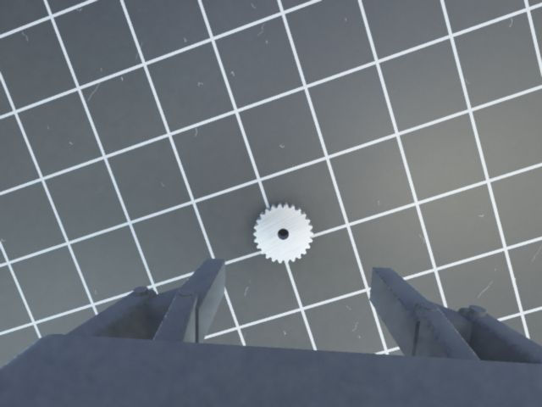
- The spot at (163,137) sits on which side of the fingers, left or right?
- For the spot at (163,137), it's left.
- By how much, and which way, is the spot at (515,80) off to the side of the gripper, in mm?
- I'd say 155 mm right.
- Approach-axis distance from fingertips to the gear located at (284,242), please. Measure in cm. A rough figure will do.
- Estimated 7 cm.
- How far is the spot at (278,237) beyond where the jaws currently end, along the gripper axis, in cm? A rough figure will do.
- 7 cm more.
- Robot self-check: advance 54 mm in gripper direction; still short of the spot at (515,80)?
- yes
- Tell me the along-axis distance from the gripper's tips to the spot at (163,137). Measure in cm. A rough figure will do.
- 9 cm along the approach axis.
